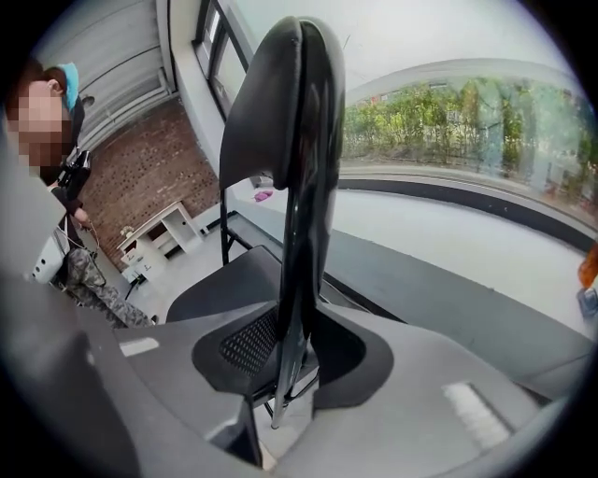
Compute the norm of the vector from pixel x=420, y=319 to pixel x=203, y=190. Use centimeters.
About 286.3 cm, straight-line.

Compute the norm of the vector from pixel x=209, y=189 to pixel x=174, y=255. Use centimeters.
About 128.1 cm, straight-line.

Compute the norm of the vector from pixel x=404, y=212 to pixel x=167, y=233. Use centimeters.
About 282.5 cm, straight-line.

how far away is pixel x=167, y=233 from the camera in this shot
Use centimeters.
The camera is 182.9 cm from pixel x=167, y=233.

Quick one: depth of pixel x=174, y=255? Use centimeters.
Its depth is about 196.8 cm.

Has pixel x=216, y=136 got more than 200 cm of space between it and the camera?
No.

